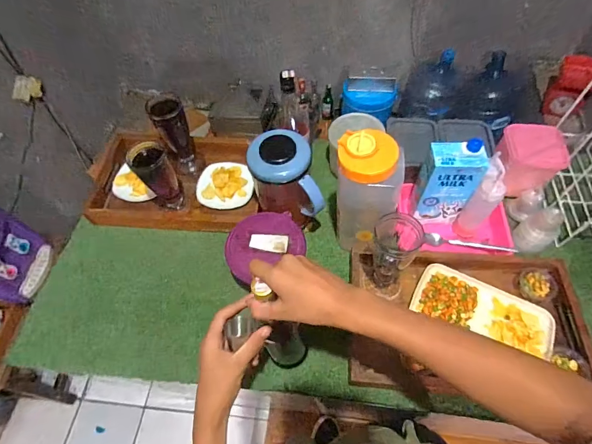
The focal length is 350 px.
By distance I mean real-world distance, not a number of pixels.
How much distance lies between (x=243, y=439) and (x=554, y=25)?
2245mm

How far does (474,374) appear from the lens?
13.05 inches

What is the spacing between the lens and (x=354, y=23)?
174.8cm

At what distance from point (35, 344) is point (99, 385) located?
1.16 metres

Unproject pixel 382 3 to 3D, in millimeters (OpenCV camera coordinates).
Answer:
(411, -1044, 1655)

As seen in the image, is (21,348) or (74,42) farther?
(74,42)

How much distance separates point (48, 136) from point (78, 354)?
5.183 ft

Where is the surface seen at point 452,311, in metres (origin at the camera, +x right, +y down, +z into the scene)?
(0.292, 0.167, 0.645)

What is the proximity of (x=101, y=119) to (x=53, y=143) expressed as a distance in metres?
0.31

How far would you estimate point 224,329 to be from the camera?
45.1 cm

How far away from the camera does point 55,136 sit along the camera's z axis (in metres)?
1.83

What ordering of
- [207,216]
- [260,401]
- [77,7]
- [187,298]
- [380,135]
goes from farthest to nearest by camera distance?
[77,7]
[260,401]
[207,216]
[187,298]
[380,135]

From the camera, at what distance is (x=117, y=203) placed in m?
0.84

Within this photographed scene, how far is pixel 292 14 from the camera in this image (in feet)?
5.80

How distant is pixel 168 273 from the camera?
75.7 cm

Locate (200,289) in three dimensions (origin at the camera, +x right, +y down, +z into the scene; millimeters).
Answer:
(-200, 142, 727)

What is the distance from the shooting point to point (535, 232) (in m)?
0.70

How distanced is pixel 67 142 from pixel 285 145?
5.822 ft

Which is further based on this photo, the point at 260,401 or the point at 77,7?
the point at 77,7

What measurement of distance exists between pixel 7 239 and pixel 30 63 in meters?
0.94

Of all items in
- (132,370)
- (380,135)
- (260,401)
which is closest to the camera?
(380,135)

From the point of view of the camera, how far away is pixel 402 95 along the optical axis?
6.070 ft
